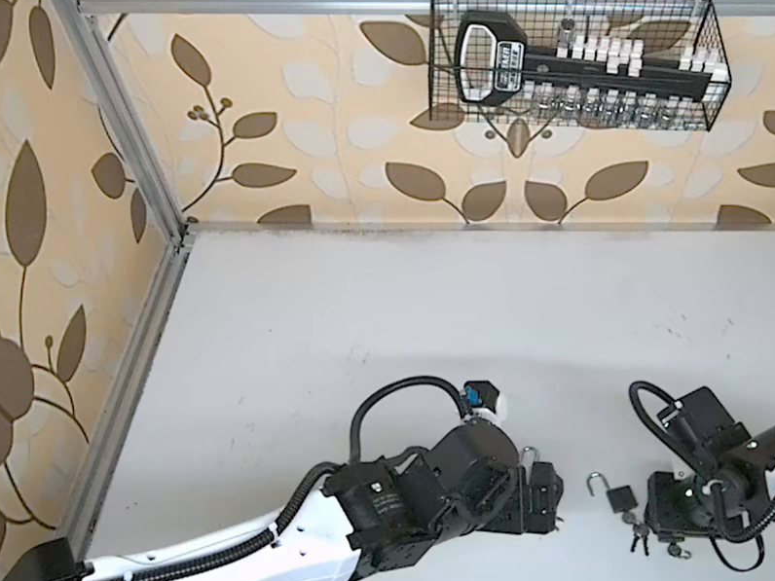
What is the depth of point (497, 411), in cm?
73.1
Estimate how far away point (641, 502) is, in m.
0.914
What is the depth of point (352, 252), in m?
1.221
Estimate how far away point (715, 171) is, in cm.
118.4
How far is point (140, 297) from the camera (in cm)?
119.7
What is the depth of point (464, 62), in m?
0.871
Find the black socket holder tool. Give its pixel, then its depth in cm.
(613, 79), 83.6 cm
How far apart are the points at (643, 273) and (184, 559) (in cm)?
90.1
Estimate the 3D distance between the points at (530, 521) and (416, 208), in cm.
67.6
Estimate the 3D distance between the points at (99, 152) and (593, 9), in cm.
74.1
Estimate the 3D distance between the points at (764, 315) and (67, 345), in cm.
101.2
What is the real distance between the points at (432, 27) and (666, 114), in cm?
33.2
